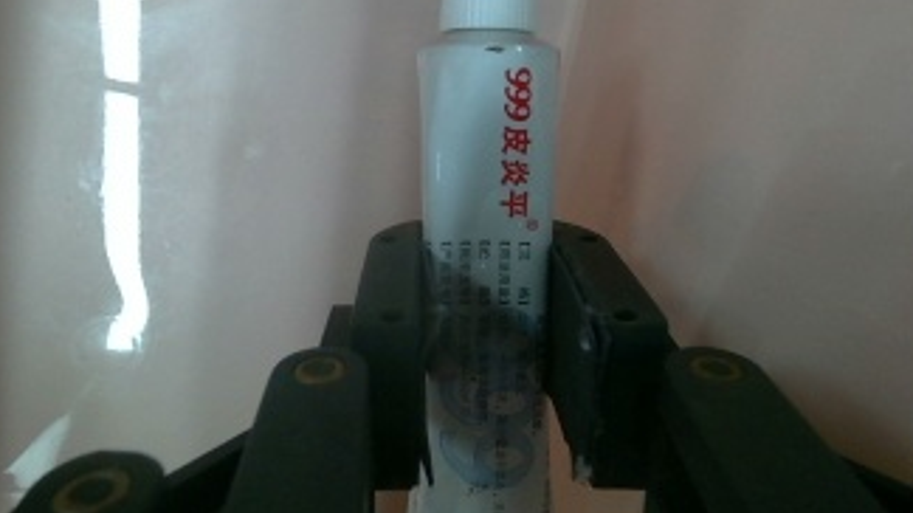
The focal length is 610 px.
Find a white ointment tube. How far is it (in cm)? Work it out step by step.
Position in the image: (483, 218)
Edges: (425, 243), (552, 245)
Apparent size = √((552 − 425)² + (245 − 243)²) = 127 px
Real size ≈ 1.9 cm
Distance from the camera = focal length × real size ÷ apparent size = 610 × 1.9 ÷ 127 = 9.1 cm
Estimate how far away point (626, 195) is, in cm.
13.7
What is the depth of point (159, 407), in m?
0.149
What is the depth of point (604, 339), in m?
0.075
